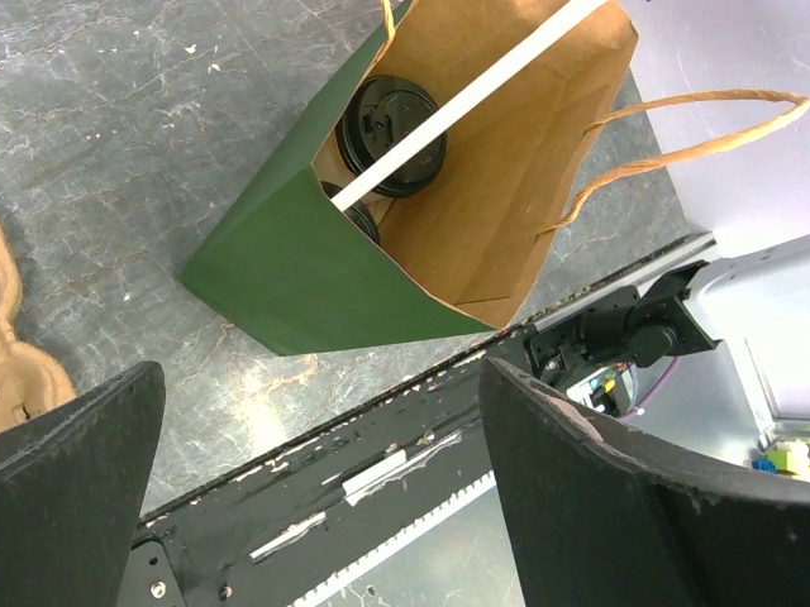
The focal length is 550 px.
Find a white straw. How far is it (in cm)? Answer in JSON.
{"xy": [484, 82], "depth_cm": 31.6}
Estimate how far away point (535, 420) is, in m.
0.108
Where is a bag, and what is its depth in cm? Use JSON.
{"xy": [319, 291], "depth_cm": 29.4}
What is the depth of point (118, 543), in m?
0.116
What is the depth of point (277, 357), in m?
0.475
